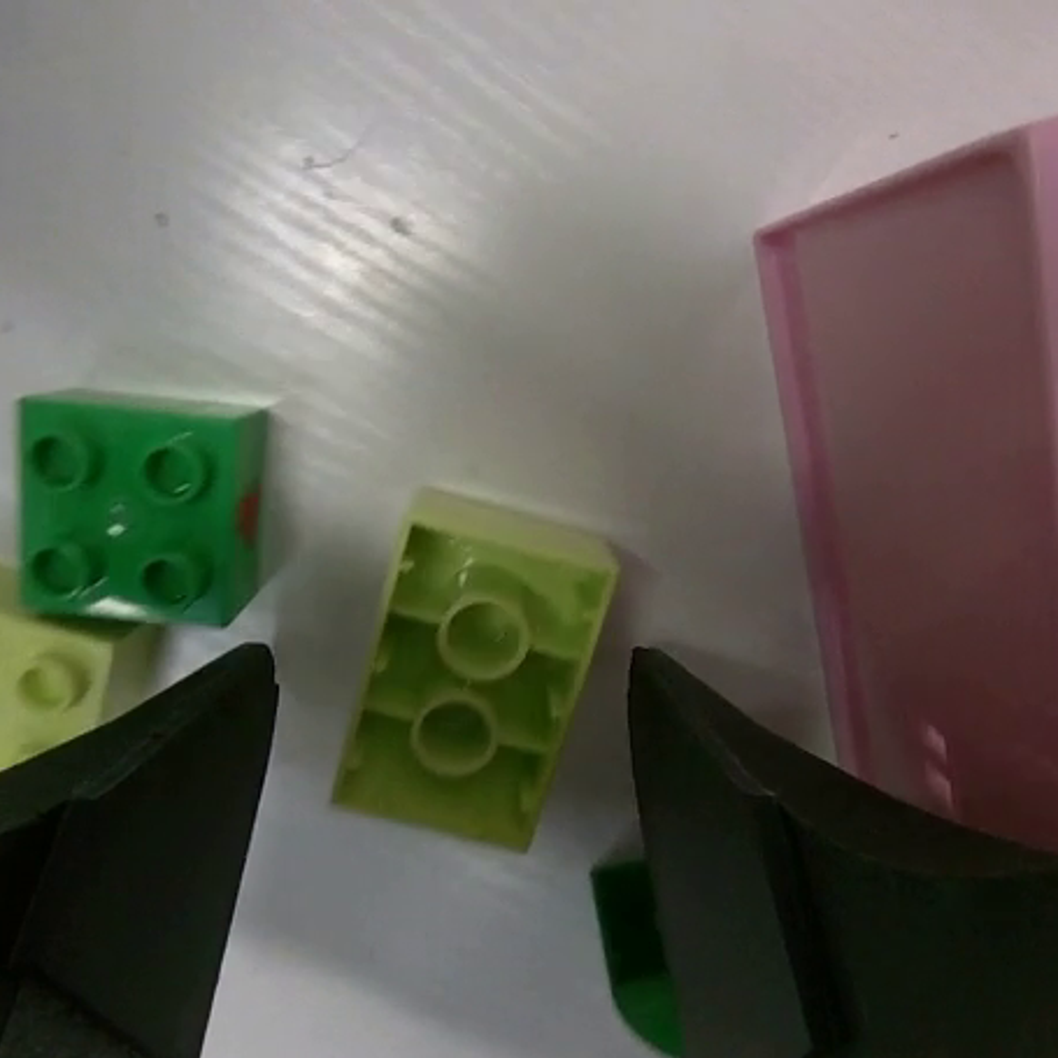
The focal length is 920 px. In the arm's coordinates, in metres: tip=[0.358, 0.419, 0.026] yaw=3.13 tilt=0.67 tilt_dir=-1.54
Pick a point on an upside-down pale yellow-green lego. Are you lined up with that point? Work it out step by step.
Upside-down pale yellow-green lego: pixel (475, 668)
Where the gripper would land if it went straight down: (447, 668)
Error right in the picture ≈ 0.005 m
Error up in the picture ≈ 0.005 m
Picture right, in the arm's axes = (cos(yaw), sin(yaw)) = (cos(3.13), sin(3.13)) = (-1.000, 0.012)
Picture up, in the arm's axes = (-sin(yaw), cos(yaw)) = (-0.012, -1.000)
Move = error right × picture right + error up × picture up = 0.005 × (-1.000, 0.012) + 0.005 × (-0.012, -1.000) = (-0.005, -0.005) m
New position = tip + move = (0.358, 0.419) + (-0.005, -0.005) = (0.353, 0.414) m
Length of the move = √((-0.005)² + (-0.005)²) = 0.007 m
Lined up (within 0.02 m)? 0.007 < 0.02, so yes
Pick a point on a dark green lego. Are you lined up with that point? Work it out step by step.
Dark green lego: pixel (143, 508)
Where the gripper would land if it went straight down: (447, 668)
Error right in the picture ≈ -0.042 m
Error up in the picture ≈ 0.029 m
Picture right, in the arm's axes = (cos(yaw), sin(yaw)) = (cos(3.13), sin(3.13)) = (-1.000, 0.012)
Picture up, in the arm's axes = (-sin(yaw), cos(yaw)) = (-0.012, -1.000)
Move = error right × picture right + error up × picture up = -0.042 × (-1.000, 0.012) + 0.029 × (-0.012, -1.000) = (0.042, -0.030) m
New position = tip + move = (0.358, 0.419) + (0.042, -0.030) = (0.400, 0.389) m
Length of the move = √(0.042² + (-0.030)²) = 0.052 m
Lined up (within 0.02 m)? 0.052 ≥ 0.02, so no
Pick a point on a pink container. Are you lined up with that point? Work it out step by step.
Pink container: pixel (952, 468)
Where the gripper would land if it went straight down: (447, 668)
Error right in the picture ≈ 0.056 m
Error up in the picture ≈ 0.039 m
Picture right, in the arm's axes = (cos(yaw), sin(yaw)) = (cos(3.13), sin(3.13)) = (-1.000, 0.012)
Picture up, in the arm's axes = (-sin(yaw), cos(yaw)) = (-0.012, -1.000)
Move = error right × picture right + error up × picture up = 0.056 × (-1.000, 0.012) + 0.039 × (-0.012, -1.000) = (-0.056, -0.038) m
New position = tip + move = (0.358, 0.419) + (-0.056, -0.038) = (0.302, 0.381) m
Length of the move = √((-0.056)² + (-0.038)²) = 0.068 m
Lined up (within 0.02 m)? 0.068 ≥ 0.02, so no
